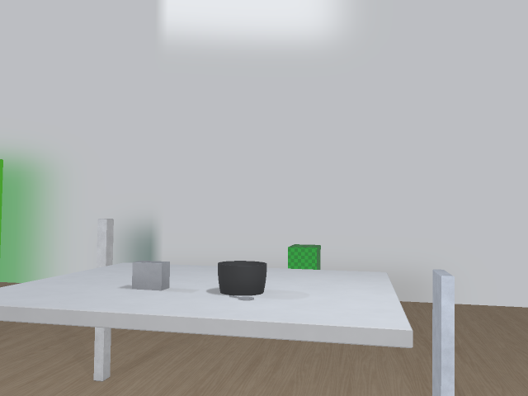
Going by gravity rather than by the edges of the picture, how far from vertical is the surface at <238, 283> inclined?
7 degrees.
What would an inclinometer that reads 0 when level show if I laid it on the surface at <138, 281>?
90 degrees.
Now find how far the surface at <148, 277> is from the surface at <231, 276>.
20.2cm.
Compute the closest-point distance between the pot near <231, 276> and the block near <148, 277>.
12.3cm.
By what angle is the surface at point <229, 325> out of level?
90 degrees.
